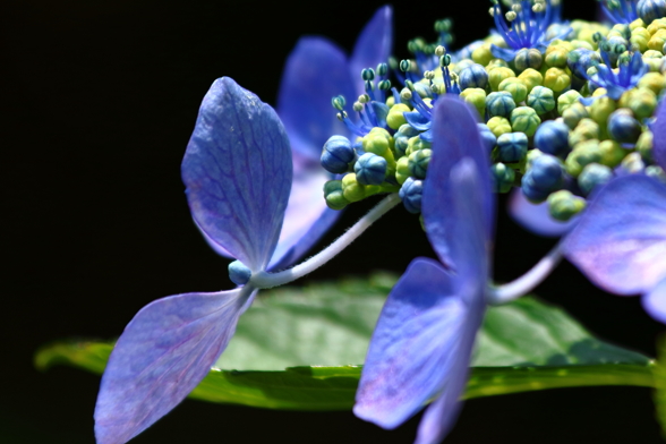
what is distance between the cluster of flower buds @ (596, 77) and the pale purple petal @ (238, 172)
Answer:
The distance from the cluster of flower buds @ (596, 77) to the pale purple petal @ (238, 172) is 1.5 in.
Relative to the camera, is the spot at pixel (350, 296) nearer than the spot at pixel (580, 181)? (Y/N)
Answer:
N.
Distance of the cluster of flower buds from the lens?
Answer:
The z-distance from the camera to the cluster of flower buds is 6.3 in.
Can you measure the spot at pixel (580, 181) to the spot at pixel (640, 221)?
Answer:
The vector from the spot at pixel (580, 181) to the spot at pixel (640, 221) has a length of 0.5 in.
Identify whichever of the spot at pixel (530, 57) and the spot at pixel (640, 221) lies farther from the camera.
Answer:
In terms of distance to the camera, between the spot at pixel (530, 57) and the spot at pixel (640, 221) the larger belongs to the spot at pixel (530, 57).
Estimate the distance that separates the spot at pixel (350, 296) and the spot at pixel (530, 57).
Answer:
The real-world distance between the spot at pixel (350, 296) and the spot at pixel (530, 57) is approximately 2.9 in.
